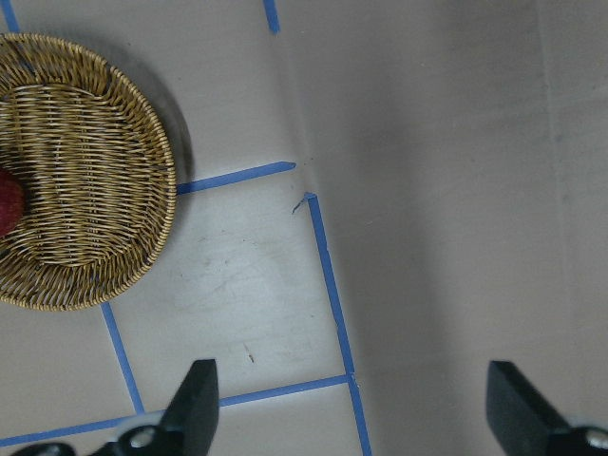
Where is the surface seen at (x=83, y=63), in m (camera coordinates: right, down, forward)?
(-0.191, -0.139, 0.371)

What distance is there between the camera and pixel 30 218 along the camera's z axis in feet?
1.383

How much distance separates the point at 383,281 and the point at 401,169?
4.47 inches

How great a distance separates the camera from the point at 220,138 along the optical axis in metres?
0.416

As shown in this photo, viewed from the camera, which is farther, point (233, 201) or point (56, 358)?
point (56, 358)

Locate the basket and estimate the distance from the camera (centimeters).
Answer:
(85, 170), 41.3 centimeters

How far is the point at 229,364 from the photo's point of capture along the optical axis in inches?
18.21

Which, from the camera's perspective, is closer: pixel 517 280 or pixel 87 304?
pixel 87 304

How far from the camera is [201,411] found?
128 millimetres

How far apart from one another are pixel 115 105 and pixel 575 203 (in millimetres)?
445

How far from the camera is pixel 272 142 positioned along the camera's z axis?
1.368ft

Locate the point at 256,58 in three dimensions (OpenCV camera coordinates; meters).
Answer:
(-0.048, -0.155, 0.402)

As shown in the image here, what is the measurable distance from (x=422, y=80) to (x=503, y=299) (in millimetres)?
234

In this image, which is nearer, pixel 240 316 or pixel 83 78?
pixel 83 78

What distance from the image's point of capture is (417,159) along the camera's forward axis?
42.0 cm

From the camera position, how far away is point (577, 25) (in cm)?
39.7

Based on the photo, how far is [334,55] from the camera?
402 mm

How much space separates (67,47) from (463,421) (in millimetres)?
526
